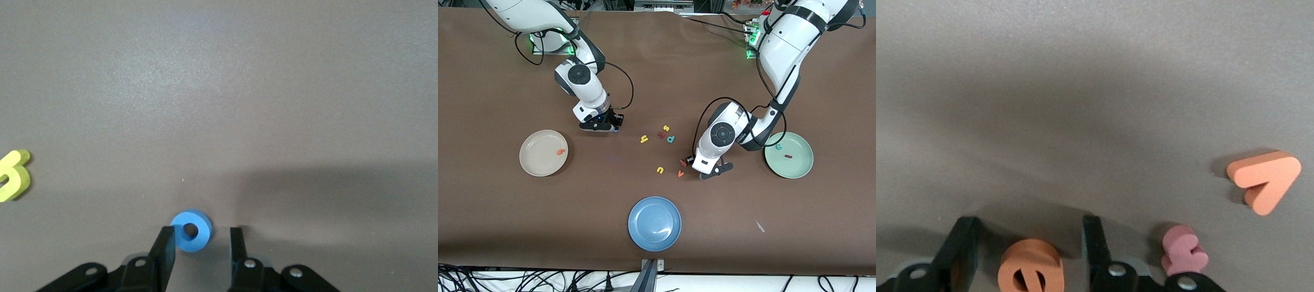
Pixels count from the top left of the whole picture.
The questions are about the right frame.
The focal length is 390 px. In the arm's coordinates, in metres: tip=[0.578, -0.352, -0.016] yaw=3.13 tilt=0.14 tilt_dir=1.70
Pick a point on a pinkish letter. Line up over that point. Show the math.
Pinkish letter: pixel (1185, 250)
Spot straight below the gripper: (1027, 237)
Gap right in the picture ≈ 0.063 m
Gap up in the picture ≈ 0.000 m
Picture right, in the arm's axes = (cos(yaw), sin(yaw)) = (cos(3.13), sin(3.13)) = (-1.000, 0.012)
Picture up, in the arm's axes = (-sin(yaw), cos(yaw)) = (-0.012, -1.000)
Move = gap right × picture right + gap up × picture up = 0.063 × (-1.000, 0.012) + 0.000 × (-0.012, -1.000) = (-0.063, 0.001) m
Target = tip + move = (0.578, -0.352) + (-0.063, 0.001) = (0.515, -0.351) m
Distance to move = √((-0.063)² + 0.001²) = 0.063 m
Lined up already (within 0.02 m)? 0.063 ≥ 0.02, so no
